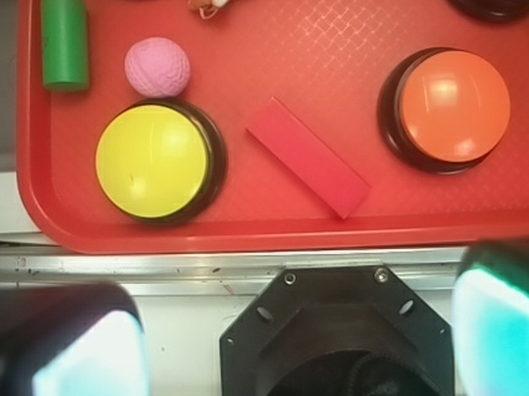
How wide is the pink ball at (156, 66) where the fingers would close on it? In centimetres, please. 4.1 cm
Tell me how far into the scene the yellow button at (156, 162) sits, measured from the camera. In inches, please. 10.0 in
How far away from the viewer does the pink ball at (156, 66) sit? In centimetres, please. 26.0 cm
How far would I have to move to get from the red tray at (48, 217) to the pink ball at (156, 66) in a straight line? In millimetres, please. 133 mm
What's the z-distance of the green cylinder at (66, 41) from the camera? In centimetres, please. 27.1 cm
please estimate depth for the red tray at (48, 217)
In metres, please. 0.280 m
